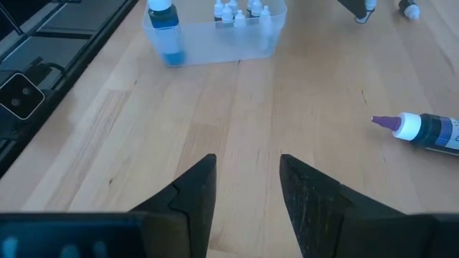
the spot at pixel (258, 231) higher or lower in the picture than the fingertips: lower
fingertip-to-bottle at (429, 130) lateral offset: 0.183 m right
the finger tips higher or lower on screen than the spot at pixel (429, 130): lower
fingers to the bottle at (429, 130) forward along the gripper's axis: 0.111 m
